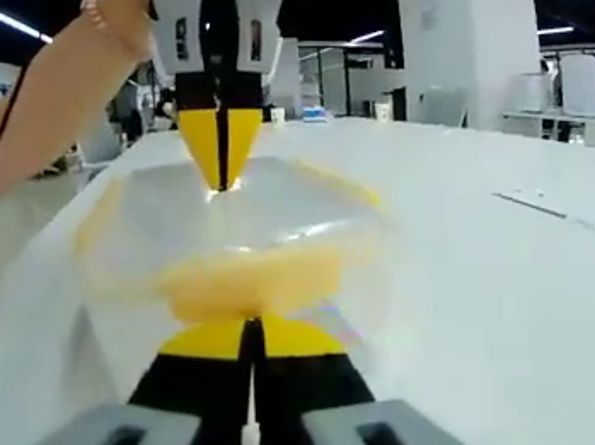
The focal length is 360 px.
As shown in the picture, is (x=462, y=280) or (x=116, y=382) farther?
(x=462, y=280)

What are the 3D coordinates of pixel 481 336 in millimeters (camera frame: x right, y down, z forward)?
(107, 69, 182)

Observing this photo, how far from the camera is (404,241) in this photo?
0.321 metres

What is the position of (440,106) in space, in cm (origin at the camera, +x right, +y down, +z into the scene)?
(82.0, -61.4, 183.0)

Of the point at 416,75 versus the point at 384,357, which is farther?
the point at 416,75

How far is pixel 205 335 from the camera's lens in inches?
3.99

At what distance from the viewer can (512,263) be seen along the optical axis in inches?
10.06

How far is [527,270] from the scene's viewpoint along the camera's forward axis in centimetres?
24.2

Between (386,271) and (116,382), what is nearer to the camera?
(116,382)

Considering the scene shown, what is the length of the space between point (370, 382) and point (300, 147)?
31.77 inches

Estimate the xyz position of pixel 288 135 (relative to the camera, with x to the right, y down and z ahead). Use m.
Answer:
(-0.027, -0.298, 1.212)

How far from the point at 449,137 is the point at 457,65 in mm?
2136

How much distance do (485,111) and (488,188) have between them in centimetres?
257.6

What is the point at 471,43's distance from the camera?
2.426 metres

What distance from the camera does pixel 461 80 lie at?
2644 mm

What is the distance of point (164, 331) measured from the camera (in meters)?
0.201

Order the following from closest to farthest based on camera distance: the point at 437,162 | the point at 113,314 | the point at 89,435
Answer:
the point at 89,435 → the point at 113,314 → the point at 437,162

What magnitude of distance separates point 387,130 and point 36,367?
1239 millimetres

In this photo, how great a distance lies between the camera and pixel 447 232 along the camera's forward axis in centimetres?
33.1

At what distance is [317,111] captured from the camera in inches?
70.76

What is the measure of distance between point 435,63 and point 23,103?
3.349 metres

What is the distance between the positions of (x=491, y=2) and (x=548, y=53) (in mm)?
3293

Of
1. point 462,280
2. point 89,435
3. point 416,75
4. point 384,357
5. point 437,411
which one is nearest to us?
point 89,435
